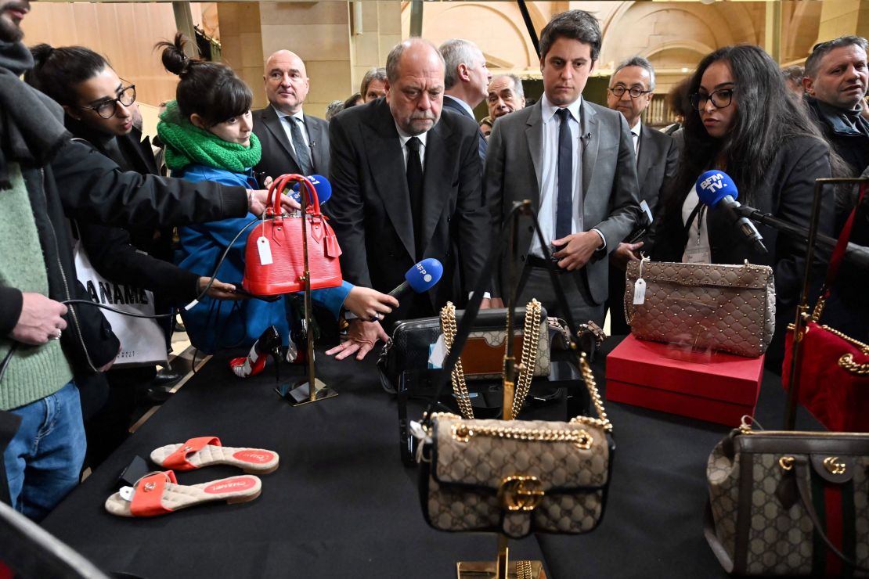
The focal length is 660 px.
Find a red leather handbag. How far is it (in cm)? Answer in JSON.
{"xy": [291, 246], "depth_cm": 141.3}
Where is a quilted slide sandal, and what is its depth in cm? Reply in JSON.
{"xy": [178, 494], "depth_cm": 111.5}
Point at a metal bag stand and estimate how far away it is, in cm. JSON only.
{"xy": [309, 377], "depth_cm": 149.3}
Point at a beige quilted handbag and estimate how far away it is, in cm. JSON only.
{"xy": [516, 472], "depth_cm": 82.8}
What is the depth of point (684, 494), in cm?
112.9
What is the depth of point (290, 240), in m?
1.411
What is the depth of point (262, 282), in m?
1.379
